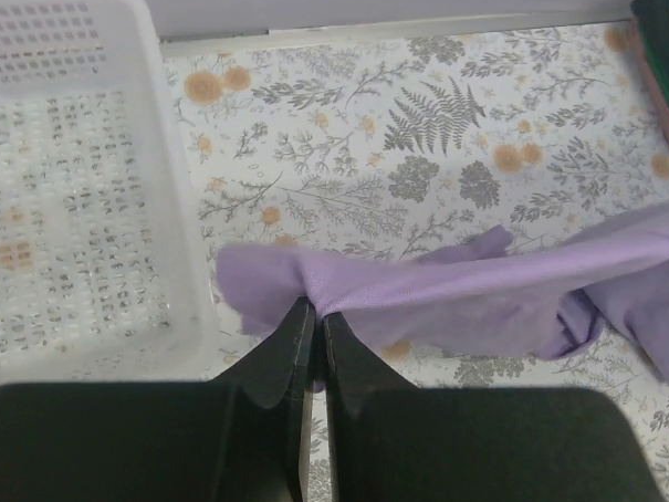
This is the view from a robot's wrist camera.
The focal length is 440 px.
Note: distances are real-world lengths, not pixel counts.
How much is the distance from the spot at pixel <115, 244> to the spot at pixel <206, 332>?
about 16.4 centimeters

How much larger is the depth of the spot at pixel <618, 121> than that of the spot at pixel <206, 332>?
about 30.0 centimeters

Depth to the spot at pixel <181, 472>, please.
about 2.9 centimeters

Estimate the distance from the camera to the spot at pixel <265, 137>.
about 48.8 centimeters

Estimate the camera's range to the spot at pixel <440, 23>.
about 58.1 centimeters

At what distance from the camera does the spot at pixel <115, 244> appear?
about 42.5 centimeters

